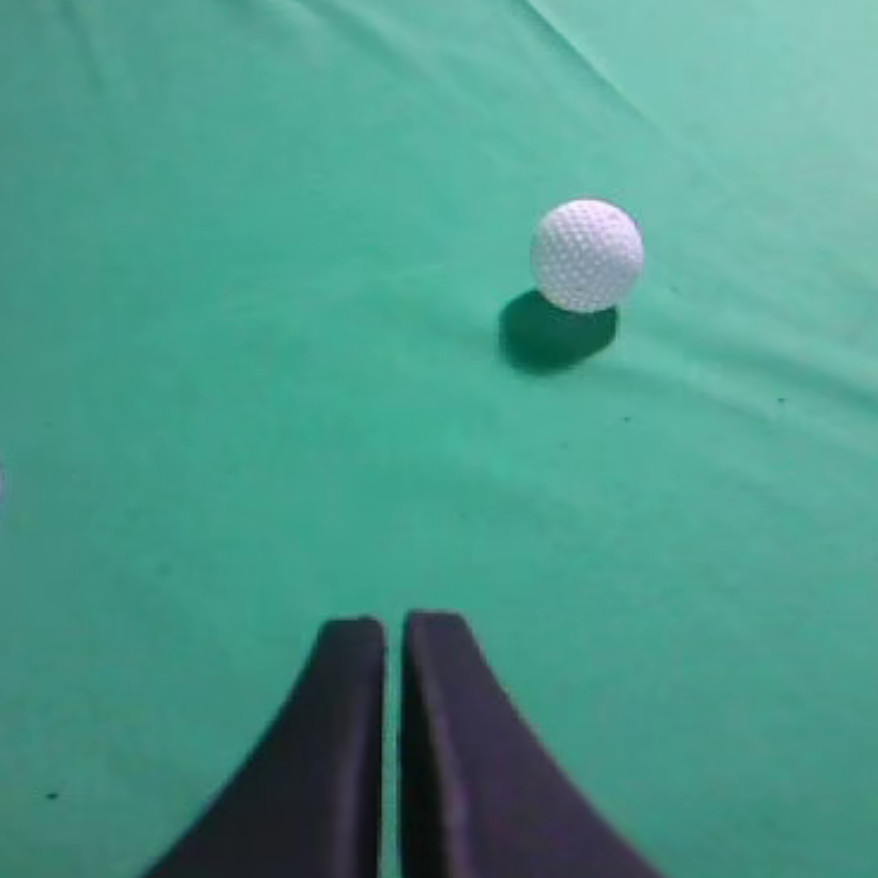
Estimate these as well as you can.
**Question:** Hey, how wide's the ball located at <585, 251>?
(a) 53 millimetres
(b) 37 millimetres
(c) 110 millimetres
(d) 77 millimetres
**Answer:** (b) 37 millimetres

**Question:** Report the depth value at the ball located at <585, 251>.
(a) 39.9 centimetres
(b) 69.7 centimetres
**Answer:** (a) 39.9 centimetres

